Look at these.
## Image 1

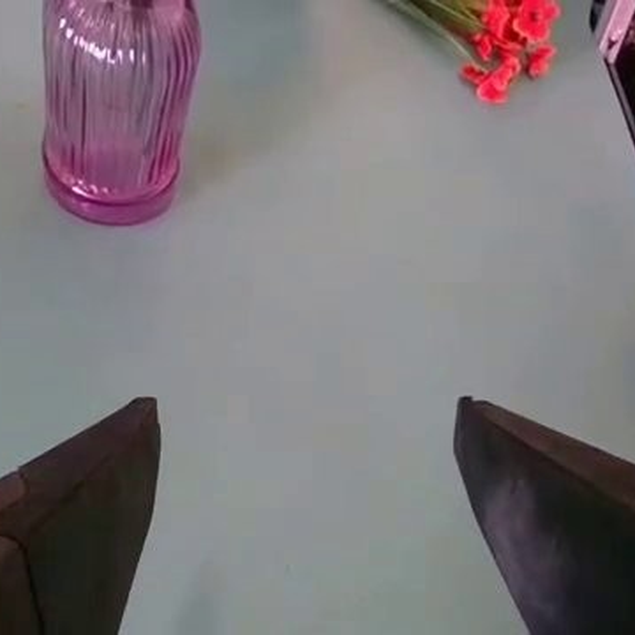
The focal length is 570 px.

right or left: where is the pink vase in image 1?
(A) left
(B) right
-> (A)
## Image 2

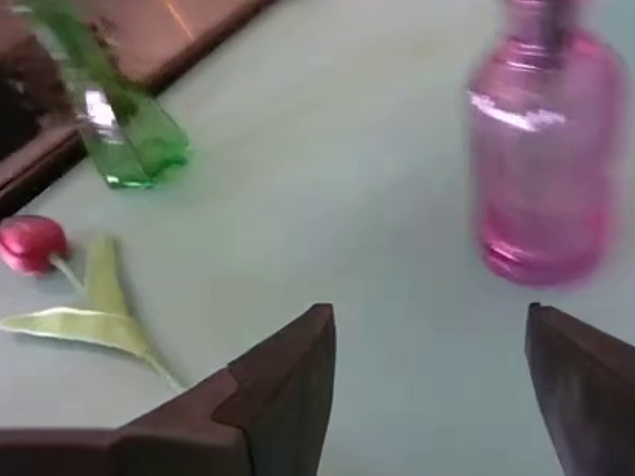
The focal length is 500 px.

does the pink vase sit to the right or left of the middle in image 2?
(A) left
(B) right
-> (B)
